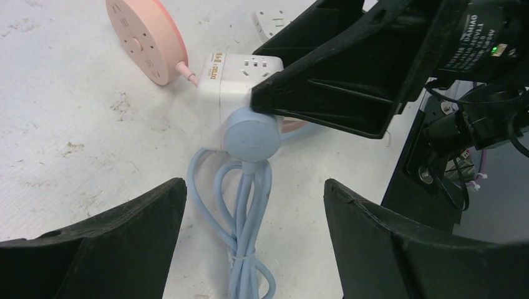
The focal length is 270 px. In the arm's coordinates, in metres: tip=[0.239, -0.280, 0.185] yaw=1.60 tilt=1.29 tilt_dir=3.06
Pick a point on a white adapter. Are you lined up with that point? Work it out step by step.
White adapter: pixel (234, 71)
Where the gripper would land if lowered straight down: (207, 220)
Error right in the image ≈ -0.014 m, ignoring height (the point only appears right of the landing spot because of the viewpoint)
Error up in the image ≈ 0.076 m
Image right, in the arm's axes = (cos(yaw), sin(yaw)) = (cos(1.60), sin(1.60)) = (-0.029, 1.000)
Image up, in the arm's axes = (-sin(yaw), cos(yaw)) = (-1.000, -0.029)
Move = error right * image right + error up * image up = -0.014 * (-0.029, 1.000) + 0.076 * (-1.000, -0.029) = (-0.076, -0.016) m
New position = tip + move = (0.239, -0.280) + (-0.076, -0.016) = (0.163, -0.296) m
Length of the move = sqrt((-0.076)^2 + (-0.016)^2) = 0.078 m
Lined up (within 0.02 m)? 0.078 >= 0.02, so no
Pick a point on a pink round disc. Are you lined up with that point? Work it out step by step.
Pink round disc: pixel (144, 25)
Where the gripper would land if lowered straight down: (207, 220)
Error right in the image ≈ -0.086 m
Error up in the image ≈ 0.164 m
Image right, in the arm's axes = (cos(yaw), sin(yaw)) = (cos(1.60), sin(1.60)) = (-0.029, 1.000)
Image up, in the arm's axes = (-sin(yaw), cos(yaw)) = (-1.000, -0.029)
Move = error right * image right + error up * image up = -0.086 * (-0.029, 1.000) + 0.164 * (-1.000, -0.029) = (-0.162, -0.091) m
New position = tip + move = (0.239, -0.280) + (-0.162, -0.091) = (0.077, -0.371) m
Length of the move = sqrt((-0.162)^2 + (-0.091)^2) = 0.186 m
Lined up (within 0.02 m)? 0.186 >= 0.02, so no
